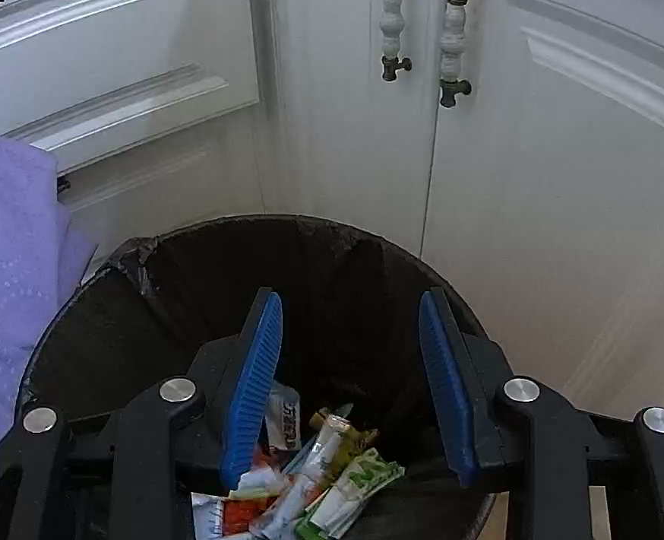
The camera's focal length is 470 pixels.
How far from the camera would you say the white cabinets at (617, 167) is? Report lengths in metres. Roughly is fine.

0.28 m.

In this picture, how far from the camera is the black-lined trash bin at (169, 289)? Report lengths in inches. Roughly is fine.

13 in.

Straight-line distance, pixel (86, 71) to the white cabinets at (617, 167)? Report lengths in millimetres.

607 mm.

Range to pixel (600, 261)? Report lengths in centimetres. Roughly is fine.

34 cm.

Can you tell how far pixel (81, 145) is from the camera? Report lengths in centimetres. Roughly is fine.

58 cm.

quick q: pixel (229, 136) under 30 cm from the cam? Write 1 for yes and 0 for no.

0

